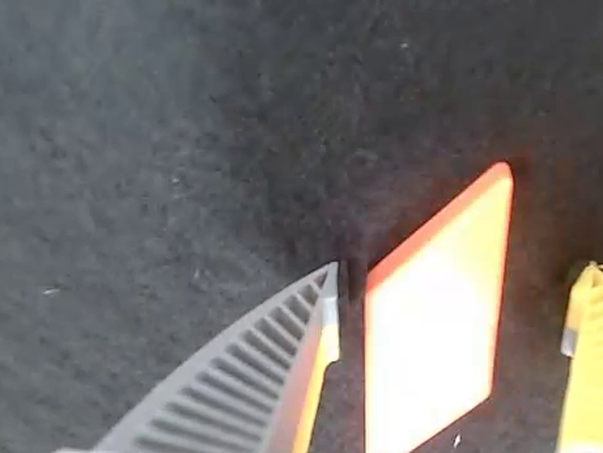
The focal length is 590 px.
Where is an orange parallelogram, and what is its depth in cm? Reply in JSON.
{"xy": [436, 330], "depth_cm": 12.0}
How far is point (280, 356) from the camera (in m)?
0.097
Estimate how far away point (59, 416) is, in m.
0.139
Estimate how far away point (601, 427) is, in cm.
8.3
